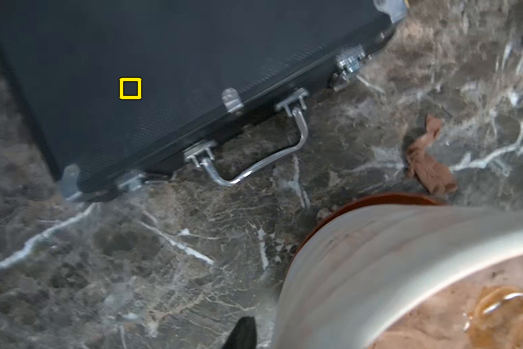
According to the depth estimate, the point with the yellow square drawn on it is 17.4 cm from the camera.
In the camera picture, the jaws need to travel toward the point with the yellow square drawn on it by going up.
